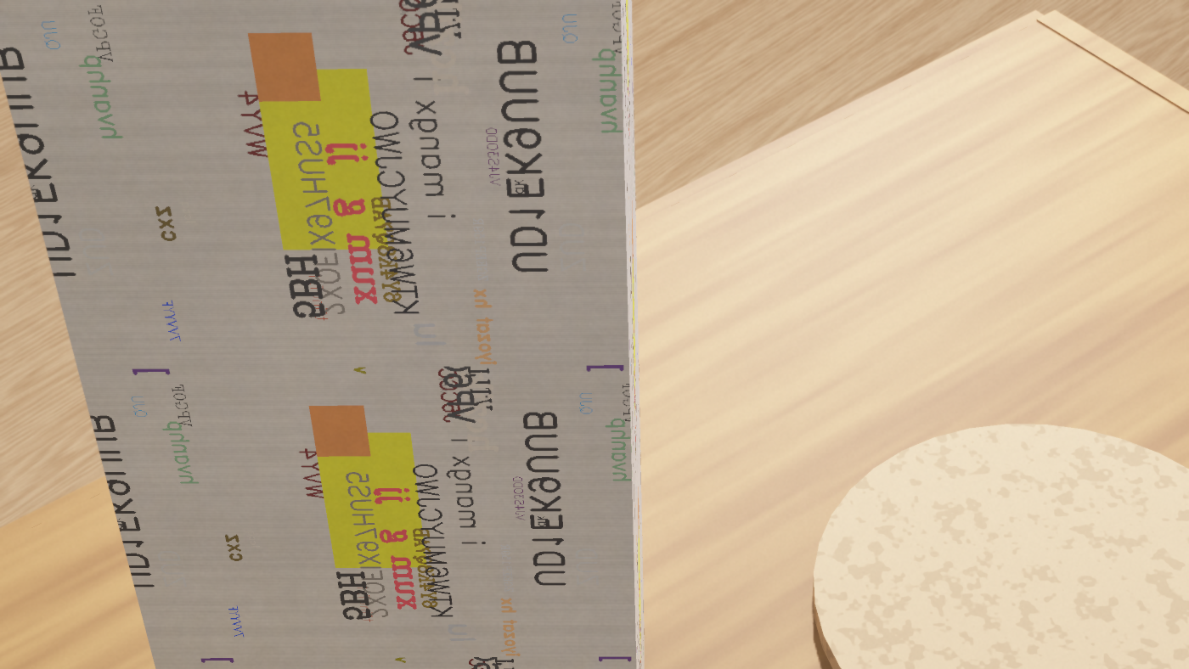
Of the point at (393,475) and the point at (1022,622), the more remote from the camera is the point at (1022,622).
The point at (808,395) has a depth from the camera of 457 millimetres.
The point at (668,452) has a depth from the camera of 446 millimetres.
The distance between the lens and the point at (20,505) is 2139 millimetres.
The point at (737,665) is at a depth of 405 millimetres.
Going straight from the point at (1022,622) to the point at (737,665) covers 54 millimetres.
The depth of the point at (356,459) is 281 millimetres.
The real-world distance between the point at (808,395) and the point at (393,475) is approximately 188 millimetres.
